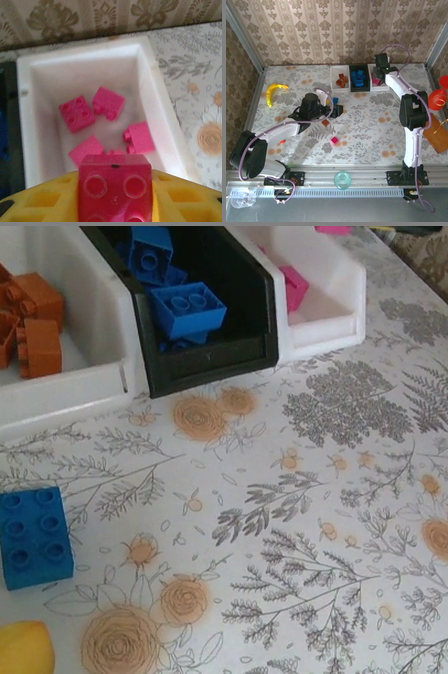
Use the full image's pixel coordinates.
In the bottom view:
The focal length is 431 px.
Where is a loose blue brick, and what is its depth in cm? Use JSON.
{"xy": [32, 536], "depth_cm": 21.8}
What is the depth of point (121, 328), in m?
0.260
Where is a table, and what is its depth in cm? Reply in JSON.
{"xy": [363, 536], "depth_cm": 32.4}
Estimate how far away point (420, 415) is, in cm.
43.9
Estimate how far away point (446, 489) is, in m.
0.390
